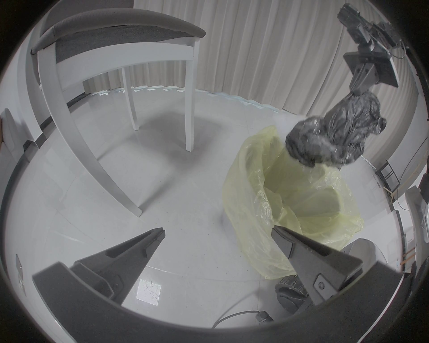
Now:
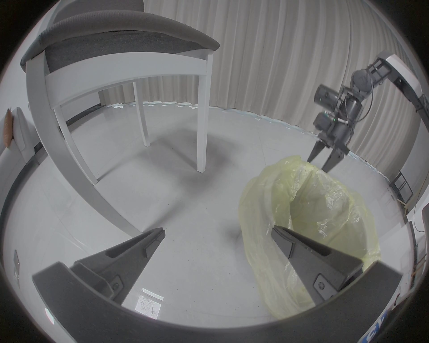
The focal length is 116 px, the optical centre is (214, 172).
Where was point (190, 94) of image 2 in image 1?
[176, 78]
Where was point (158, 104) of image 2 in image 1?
[144, 89]
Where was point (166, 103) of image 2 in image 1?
[152, 88]
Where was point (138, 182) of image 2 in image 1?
[130, 163]
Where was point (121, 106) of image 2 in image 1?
[107, 93]
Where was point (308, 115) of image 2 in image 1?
[294, 99]
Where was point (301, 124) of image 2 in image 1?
[288, 108]
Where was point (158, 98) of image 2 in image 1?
[144, 83]
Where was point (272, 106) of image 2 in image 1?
[259, 89]
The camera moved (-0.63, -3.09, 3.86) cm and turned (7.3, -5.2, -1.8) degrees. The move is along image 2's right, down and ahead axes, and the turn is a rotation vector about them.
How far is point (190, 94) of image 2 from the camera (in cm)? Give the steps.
In image 1: (176, 78)
Lens distortion: too large to triangulate
Depth by eye ≈ 118.0 cm
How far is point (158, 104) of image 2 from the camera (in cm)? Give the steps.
In image 1: (144, 89)
Lens distortion: too large to triangulate
Depth by eye ≈ 132.1 cm
